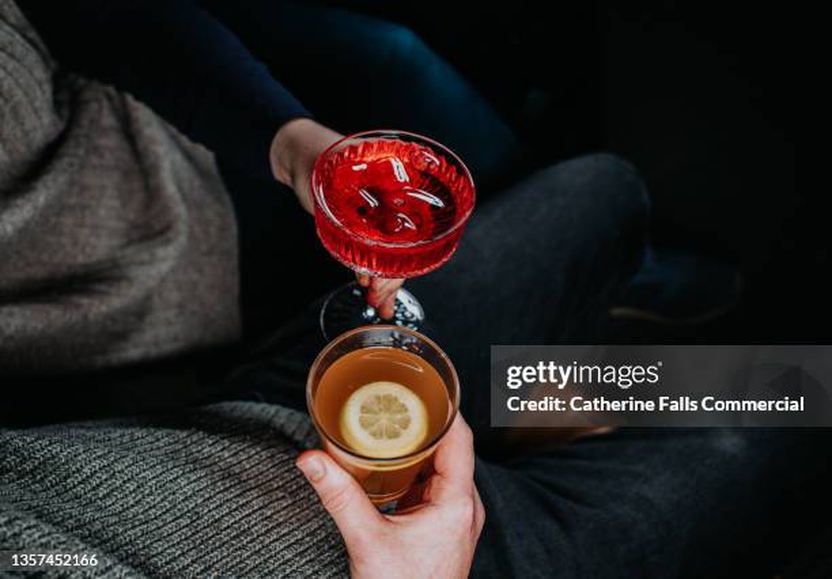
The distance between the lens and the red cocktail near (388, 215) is 51.1 cm.
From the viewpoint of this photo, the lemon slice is 49.7 cm away.
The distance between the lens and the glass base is 64.7 cm.
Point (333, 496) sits 44.0 cm from the camera.
